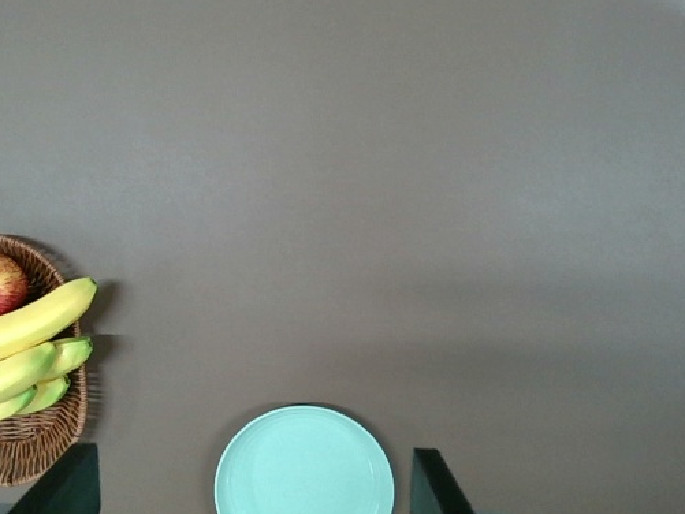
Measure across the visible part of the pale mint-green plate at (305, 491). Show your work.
True span ≈ 20.1 cm
Edge pixels: (213, 491), (394, 491)
Apparent span = 394 - 213 = 181 px
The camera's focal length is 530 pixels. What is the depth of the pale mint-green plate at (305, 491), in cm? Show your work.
Depth = focal length × true span / apparent span = 530 × 20.1 / 181 = 58.9 cm
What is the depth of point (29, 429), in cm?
60.4
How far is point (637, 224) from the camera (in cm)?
57.3
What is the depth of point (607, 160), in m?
0.568
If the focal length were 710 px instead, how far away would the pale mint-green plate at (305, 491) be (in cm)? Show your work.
Depth = focal length × true span / apparent span = 710 × 20.1 / 181 = 78.8 cm
